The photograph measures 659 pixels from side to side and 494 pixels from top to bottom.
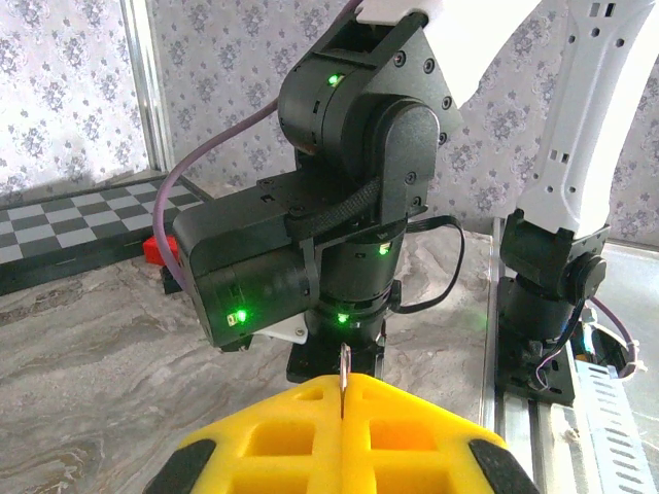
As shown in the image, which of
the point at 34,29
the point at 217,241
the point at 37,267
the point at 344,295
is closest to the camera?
the point at 217,241

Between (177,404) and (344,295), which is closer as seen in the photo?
(344,295)

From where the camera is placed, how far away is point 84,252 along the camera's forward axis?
505 mm

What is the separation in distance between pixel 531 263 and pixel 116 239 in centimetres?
49.3

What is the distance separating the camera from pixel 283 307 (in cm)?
20.2

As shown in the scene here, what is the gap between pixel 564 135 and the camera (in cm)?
32.2

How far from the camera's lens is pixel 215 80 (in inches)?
31.79

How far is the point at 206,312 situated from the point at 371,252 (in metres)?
0.090

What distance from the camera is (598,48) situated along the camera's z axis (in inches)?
11.17

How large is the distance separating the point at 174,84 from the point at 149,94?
0.186 feet

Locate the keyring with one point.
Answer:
[344,362]

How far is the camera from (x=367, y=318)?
0.258 metres

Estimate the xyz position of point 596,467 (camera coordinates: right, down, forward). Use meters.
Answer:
(0.209, 0.176, 0.319)

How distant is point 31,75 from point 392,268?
0.723 m

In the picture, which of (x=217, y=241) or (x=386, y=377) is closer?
(x=217, y=241)

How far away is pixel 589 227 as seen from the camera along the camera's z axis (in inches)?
13.76

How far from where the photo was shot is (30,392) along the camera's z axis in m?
0.353

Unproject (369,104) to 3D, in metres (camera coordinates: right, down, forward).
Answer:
(0.015, -0.062, 0.175)
